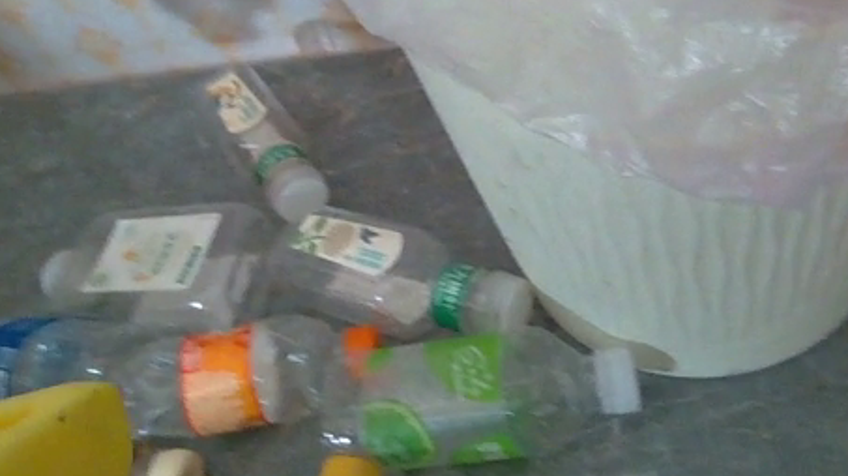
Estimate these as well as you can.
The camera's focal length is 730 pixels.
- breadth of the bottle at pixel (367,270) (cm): 6.6
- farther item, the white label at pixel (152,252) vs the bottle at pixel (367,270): white label
